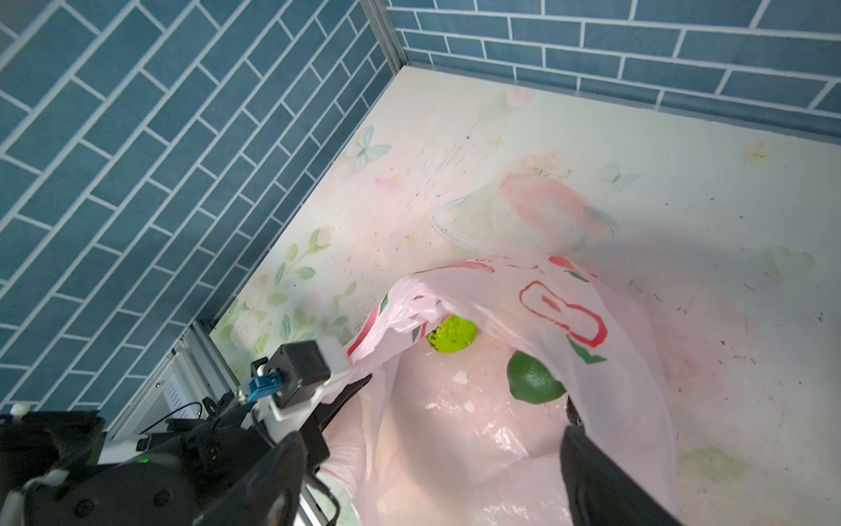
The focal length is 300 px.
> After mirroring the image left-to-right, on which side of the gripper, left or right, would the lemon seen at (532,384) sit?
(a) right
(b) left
(b)
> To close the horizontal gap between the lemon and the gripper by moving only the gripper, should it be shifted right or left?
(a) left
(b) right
(b)
